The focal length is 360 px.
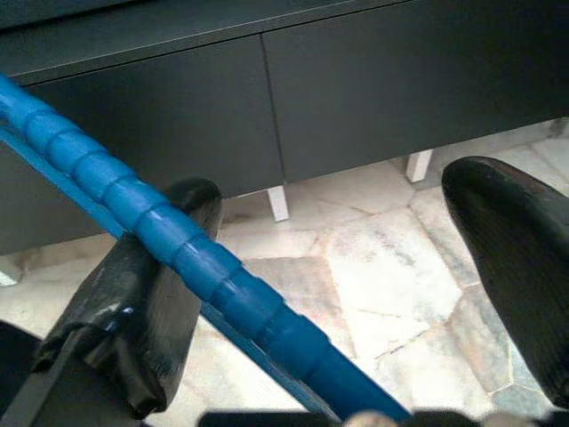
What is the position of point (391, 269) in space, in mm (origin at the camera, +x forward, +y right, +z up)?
(896, 262, -150)

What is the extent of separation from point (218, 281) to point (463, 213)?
66 millimetres

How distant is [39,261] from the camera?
1.05 meters

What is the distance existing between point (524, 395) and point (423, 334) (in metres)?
0.20

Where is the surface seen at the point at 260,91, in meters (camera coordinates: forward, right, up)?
(0.566, -0.041, 0.184)

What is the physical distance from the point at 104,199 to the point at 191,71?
1.648 ft

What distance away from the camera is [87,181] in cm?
7.2

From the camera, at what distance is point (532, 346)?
7.3 cm

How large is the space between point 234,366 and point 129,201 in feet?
2.60

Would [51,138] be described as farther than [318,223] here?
No

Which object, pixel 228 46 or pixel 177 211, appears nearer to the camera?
pixel 177 211

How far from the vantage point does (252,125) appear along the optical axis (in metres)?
0.61

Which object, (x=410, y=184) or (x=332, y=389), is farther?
(x=410, y=184)

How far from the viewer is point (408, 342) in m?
0.77

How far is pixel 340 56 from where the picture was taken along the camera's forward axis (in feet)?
1.80

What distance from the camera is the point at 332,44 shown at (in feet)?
1.75

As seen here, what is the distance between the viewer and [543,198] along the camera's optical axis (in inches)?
2.73

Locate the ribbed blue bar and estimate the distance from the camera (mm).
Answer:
[187, 249], 62 mm
